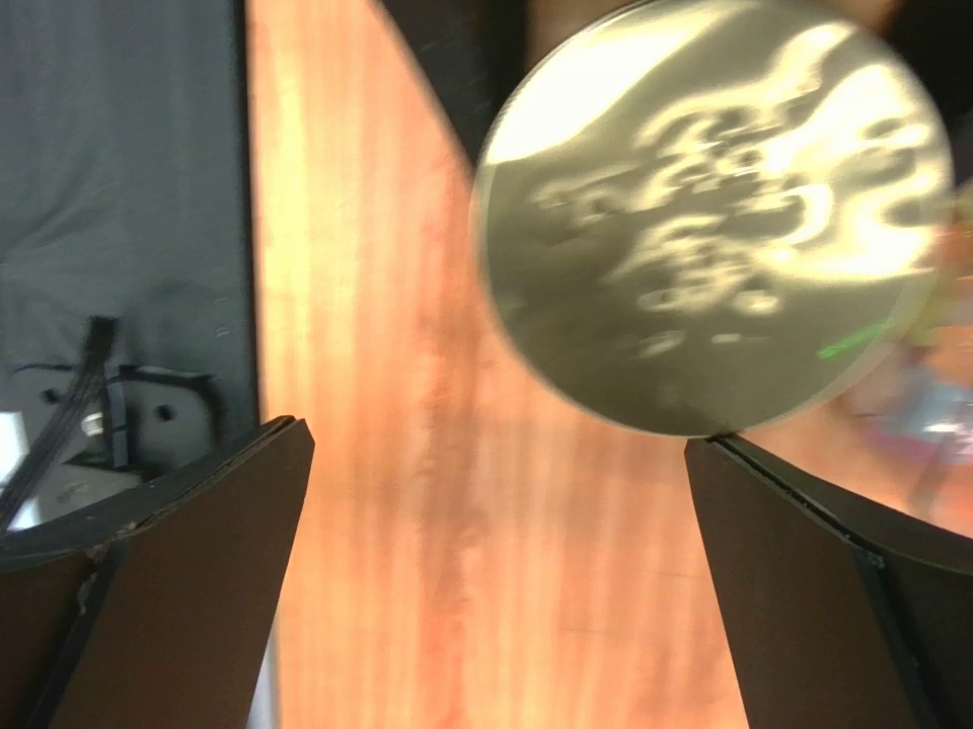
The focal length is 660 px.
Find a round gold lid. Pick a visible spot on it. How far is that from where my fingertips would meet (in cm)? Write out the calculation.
Where the fingertips would meet: at (495, 438), depth ≈ 14.9 cm
Round gold lid: at (716, 175), depth ≈ 11.4 cm
Ahead = object depth − fingertip depth = 11.4 − 14.9 = -3.5 cm
Right of the fingertips ≈ 3.9 cm
Down from the fingertips ≈ -5.0 cm
Distance = √(ahead² + right² + down²) = √((-3.5)² + 3.9² + (-5.0)²) = 7.2 cm
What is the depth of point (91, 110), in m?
0.189
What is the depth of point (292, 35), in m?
0.179
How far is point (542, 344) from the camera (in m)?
0.130
